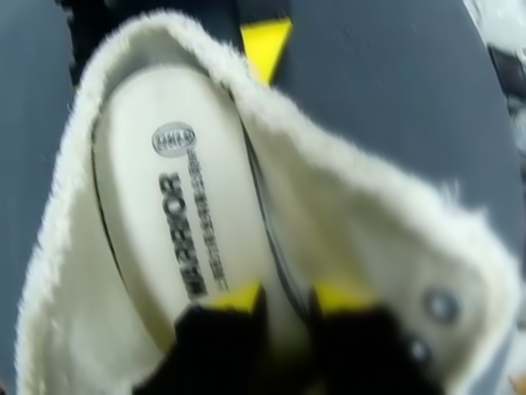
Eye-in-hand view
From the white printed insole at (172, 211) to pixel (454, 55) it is 19.4 cm.
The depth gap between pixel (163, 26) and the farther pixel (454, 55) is 3.5 cm.
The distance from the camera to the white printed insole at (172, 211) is 9.5 cm.
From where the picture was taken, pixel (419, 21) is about 11.6 cm away.
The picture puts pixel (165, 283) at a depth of 9.3 cm.
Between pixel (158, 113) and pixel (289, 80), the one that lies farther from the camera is pixel (289, 80).
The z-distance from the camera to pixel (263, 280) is 10.0 cm.
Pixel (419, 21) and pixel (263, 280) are 18.4 cm apart.
